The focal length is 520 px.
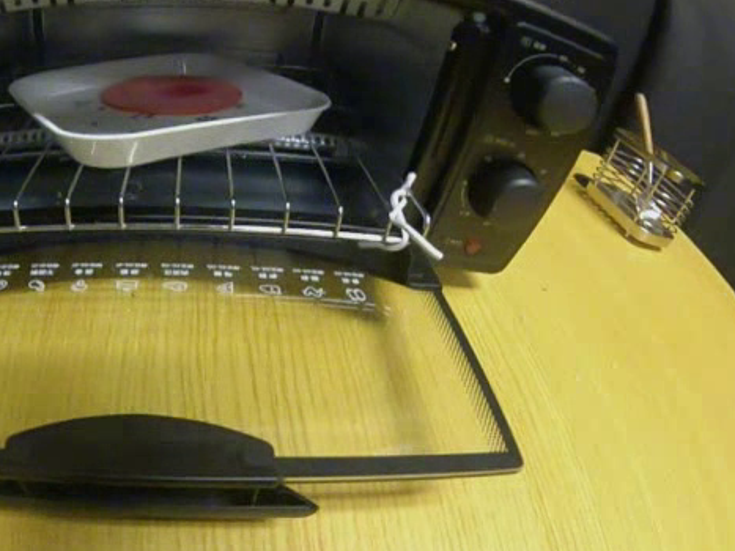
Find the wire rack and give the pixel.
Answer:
[151, 192]

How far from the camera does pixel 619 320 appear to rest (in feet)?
1.16

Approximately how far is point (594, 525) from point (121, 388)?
0.764 ft

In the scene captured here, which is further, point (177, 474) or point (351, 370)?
point (351, 370)

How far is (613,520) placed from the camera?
0.696 ft

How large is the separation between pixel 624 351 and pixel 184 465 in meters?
0.30

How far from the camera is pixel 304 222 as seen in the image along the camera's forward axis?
0.25 metres

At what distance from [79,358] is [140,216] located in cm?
8.3

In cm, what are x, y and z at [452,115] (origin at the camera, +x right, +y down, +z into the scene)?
(4.2, -8.4, 22.4)

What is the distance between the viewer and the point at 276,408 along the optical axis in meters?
0.21

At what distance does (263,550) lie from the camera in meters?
0.15

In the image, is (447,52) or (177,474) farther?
(447,52)

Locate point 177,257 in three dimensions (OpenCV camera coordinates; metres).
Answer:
(-0.098, -0.013, 0.260)

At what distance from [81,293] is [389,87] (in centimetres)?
20.8

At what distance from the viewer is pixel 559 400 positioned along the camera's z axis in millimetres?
267

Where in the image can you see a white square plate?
(167, 122)

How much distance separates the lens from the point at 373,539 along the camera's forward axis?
17.3 centimetres

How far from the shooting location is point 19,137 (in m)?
0.26

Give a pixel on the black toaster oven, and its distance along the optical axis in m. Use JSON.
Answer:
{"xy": [529, 153], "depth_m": 0.240}

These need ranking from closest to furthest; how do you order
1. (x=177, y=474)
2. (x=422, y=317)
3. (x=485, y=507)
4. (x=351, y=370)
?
1. (x=177, y=474)
2. (x=485, y=507)
3. (x=351, y=370)
4. (x=422, y=317)
